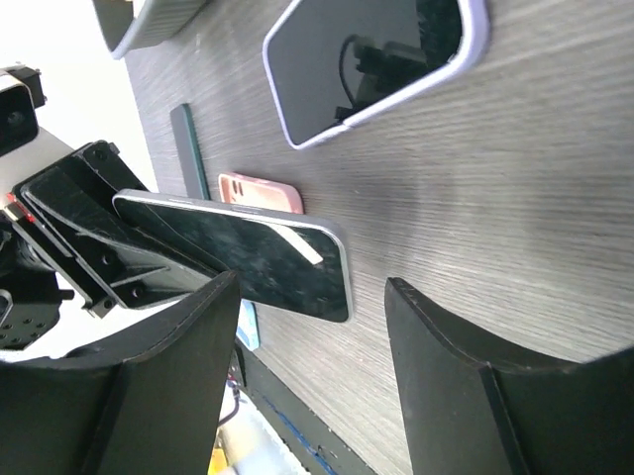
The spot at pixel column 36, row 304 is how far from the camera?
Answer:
Around 30.2 centimeters
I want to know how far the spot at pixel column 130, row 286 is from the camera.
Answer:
Around 25.8 centimeters
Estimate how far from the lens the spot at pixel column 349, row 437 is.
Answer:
Around 33.6 centimeters
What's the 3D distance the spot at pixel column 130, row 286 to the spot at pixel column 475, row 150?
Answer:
Around 22.5 centimeters
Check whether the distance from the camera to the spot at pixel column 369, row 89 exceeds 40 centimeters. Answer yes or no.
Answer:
No
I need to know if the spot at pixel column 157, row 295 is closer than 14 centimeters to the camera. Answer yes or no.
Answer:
No
